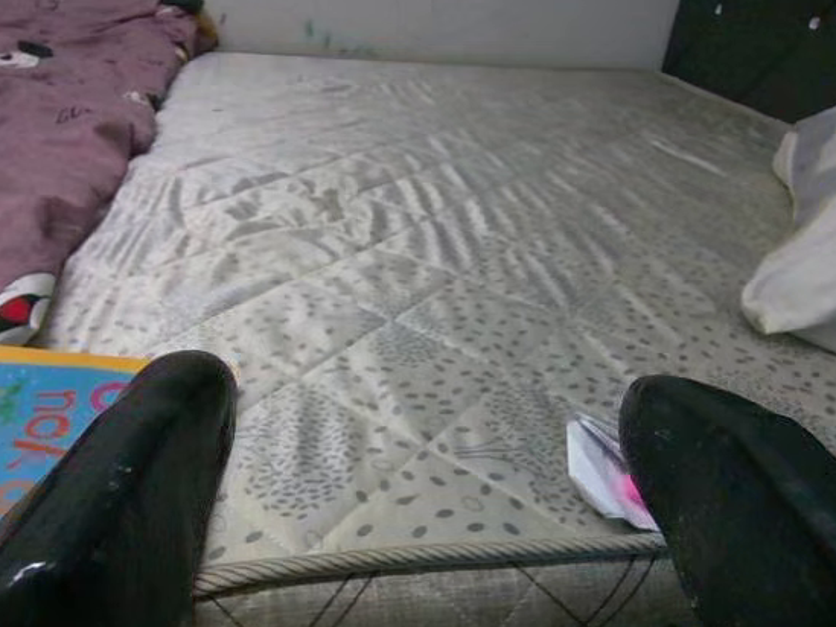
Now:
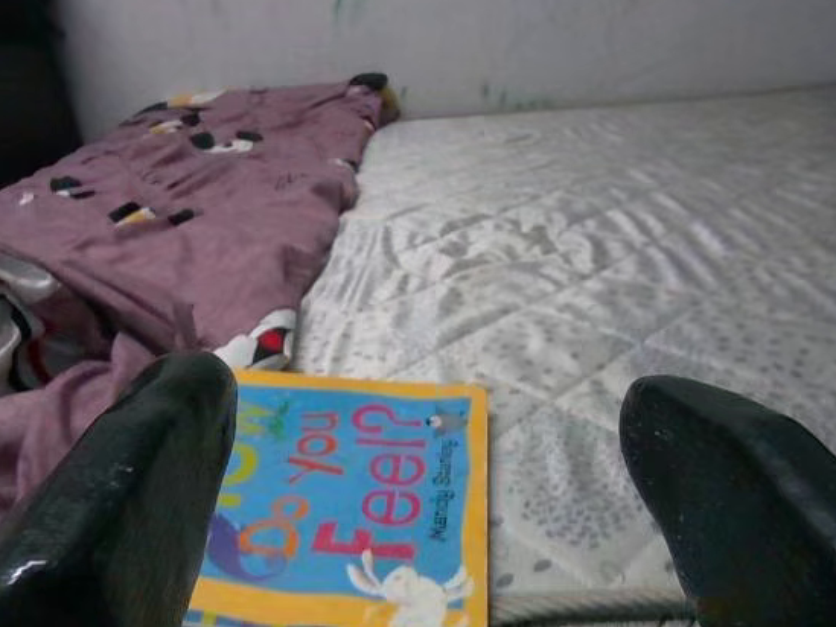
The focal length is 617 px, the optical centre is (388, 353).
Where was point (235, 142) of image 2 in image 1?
[16, 54]
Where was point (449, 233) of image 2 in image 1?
[242, 191]
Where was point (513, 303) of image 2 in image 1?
[286, 273]
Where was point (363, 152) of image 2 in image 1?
[170, 86]
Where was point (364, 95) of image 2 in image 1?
[176, 17]
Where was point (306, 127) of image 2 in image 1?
[107, 46]
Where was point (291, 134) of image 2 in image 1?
[87, 54]
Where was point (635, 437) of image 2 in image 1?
on the gripper
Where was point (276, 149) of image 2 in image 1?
[66, 71]
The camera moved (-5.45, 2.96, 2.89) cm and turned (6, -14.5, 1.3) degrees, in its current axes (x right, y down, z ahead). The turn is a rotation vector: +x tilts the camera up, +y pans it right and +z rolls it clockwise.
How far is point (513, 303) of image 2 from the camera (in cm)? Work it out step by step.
In image 1: (286, 273)
Lens distortion: small
Without the rotation = (286, 273) rotated by (-6, 14.5, -1.3) degrees = (442, 339)
Shift in x = 442 − 513 = -71 px
Pixels from centre = 442 − 388 = 54 px
Depth = (focal length × move right − pixels from centre × move ahead) ÷ shift = (617 × (-5.45) − 54 × 2.89) ÷ (-71) = (-3362.65 − 156.06) ÷ (-71) = -3518.71 ÷ (-71) = 49.6 cm
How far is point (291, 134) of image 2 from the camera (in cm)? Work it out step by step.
In image 1: (87, 54)
Lens distortion: small
Without the rotation = (87, 54) rotated by (-6, 14.5, -1.3) degrees = (265, 155)
Shift in x = 265 − 291 = -26 px
Pixels from centre = 265 − 388 = -123 px
Depth = (focal length × move right − pixels from centre × move ahead) ÷ shift = (617 × (-5.45) − (-123) × 2.89) ÷ (-26) = (-3362.65 − (-355.47)) ÷ (-26) = -3007.18 ÷ (-26) = 115.7 cm
